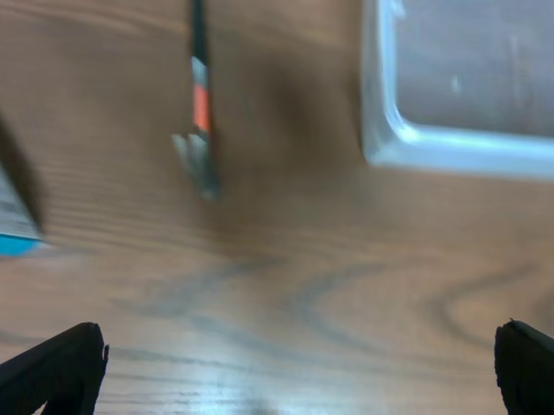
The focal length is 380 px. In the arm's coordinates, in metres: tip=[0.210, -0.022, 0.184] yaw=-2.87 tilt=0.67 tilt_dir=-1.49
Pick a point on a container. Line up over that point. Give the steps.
Container: at (521, 87)
Where the gripper would land: (272, 302)
Gap right in the image ≈ 0.225 m
Gap up in the image ≈ 0.196 m
Image right, in the arm's axes = (cos(yaw), sin(yaw)) = (cos(-2.87), sin(-2.87)) = (-0.963, -0.268)
Image up, in the arm's axes = (-sin(yaw), cos(yaw)) = (0.268, -0.963)
Move = gap right × image right + gap up × image up = 0.225 × (-0.963, -0.268) + 0.196 × (0.268, -0.963) = (-0.164, -0.249) m
Goal = tip + move = (0.210, -0.022) + (-0.164, -0.249) = (0.046, -0.271) m
Distance to move = √((-0.164)² + (-0.249)²) = 0.298 m
Lined up to begin with (within 0.02 m)? 0.298 ≥ 0.02, so no
